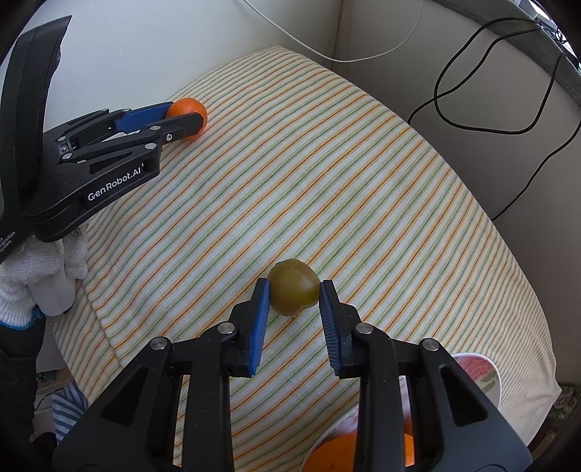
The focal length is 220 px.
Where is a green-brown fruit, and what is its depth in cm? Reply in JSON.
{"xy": [295, 286], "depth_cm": 11.8}
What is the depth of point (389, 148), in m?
0.17
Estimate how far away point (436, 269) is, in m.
0.14
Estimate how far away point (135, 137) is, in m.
0.10
